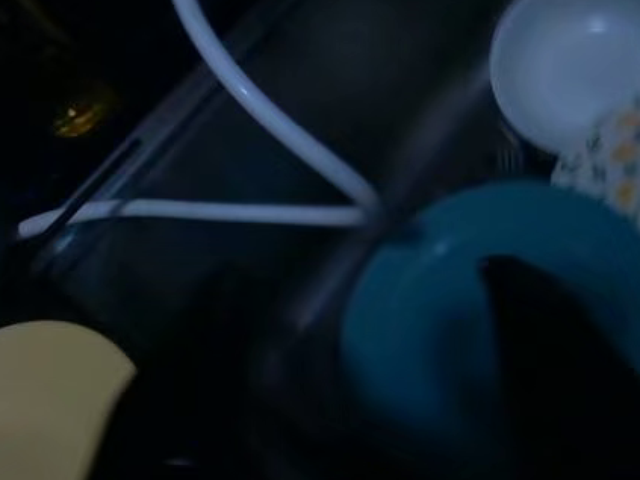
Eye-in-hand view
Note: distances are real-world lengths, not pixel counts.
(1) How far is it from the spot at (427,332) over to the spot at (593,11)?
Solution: 28.8 cm
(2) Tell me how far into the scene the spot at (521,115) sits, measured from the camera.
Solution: 47.9 cm
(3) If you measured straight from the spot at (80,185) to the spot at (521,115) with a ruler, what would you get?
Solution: 32.9 cm
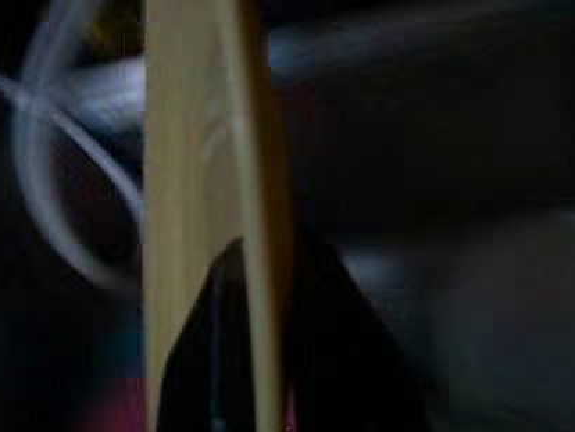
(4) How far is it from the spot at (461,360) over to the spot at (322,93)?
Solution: 20.3 cm
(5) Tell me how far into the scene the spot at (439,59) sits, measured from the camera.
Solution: 37.6 cm
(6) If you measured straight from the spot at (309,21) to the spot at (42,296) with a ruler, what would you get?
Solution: 28.1 cm
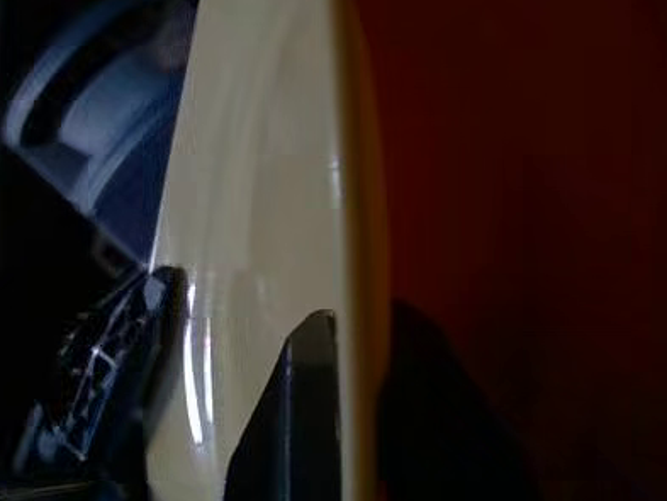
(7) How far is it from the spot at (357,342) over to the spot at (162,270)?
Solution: 18.3 cm
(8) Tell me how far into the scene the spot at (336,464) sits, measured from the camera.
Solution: 7.5 cm
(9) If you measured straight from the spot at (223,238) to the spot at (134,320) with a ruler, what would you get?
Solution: 6.0 cm
